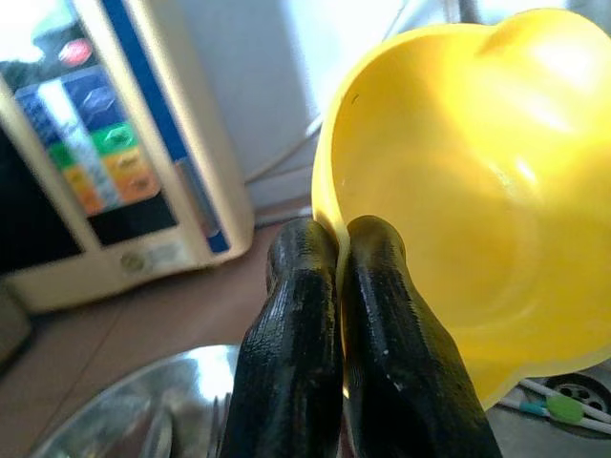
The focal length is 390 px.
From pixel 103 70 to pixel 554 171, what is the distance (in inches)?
11.26

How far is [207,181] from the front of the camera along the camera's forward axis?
31.5 cm

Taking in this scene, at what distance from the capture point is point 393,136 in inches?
6.16

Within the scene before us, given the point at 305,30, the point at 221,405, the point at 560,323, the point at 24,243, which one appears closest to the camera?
the point at 560,323

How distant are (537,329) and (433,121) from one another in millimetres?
89

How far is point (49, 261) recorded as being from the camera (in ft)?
1.068

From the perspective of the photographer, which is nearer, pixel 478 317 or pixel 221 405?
pixel 478 317

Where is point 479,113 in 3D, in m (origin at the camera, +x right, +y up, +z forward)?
(0.071, 0.049, 0.162)

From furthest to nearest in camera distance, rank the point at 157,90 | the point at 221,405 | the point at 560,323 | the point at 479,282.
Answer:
the point at 157,90 → the point at 221,405 → the point at 479,282 → the point at 560,323

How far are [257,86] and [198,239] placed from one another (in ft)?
0.675

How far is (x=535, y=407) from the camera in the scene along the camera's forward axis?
1.116 feet

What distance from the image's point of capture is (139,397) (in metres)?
0.220

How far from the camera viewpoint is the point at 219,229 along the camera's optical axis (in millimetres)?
332

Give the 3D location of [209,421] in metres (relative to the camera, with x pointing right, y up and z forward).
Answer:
(-0.056, -0.108, 0.214)

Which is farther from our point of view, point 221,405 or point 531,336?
point 221,405

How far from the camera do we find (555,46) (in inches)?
5.77

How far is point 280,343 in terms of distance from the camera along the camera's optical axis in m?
0.062

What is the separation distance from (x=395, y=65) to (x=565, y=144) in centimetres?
7.8

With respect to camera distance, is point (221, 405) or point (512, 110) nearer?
point (512, 110)

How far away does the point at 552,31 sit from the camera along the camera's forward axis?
143 millimetres

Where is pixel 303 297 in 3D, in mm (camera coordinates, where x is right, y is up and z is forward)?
(-1, -12, 67)

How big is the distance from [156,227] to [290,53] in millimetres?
246

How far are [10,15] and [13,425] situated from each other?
27.3cm
